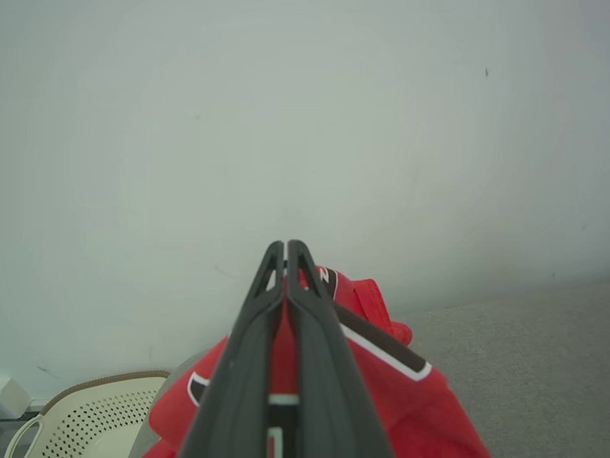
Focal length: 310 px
[request] Which of the cream perforated basket near x=91, y=413 and point x=539, y=419 is at the front, depth-wise?
[reply] point x=539, y=419
[request] How far is point x=9, y=329 from me, looking through this camera in inches? No need to be exact. Just the number.
[reply] 19
[request] depth from camera for point x=214, y=282
Answer in inches. No need to be exact. Just the number.
[reply] 18
[request] What distance is point x=513, y=425 from the camera at in inches? No need to be exact. Just the number.
[reply] 9
[request] Which is closer to where the photo was taken from, point x=490, y=144 or point x=423, y=278?
[reply] point x=490, y=144
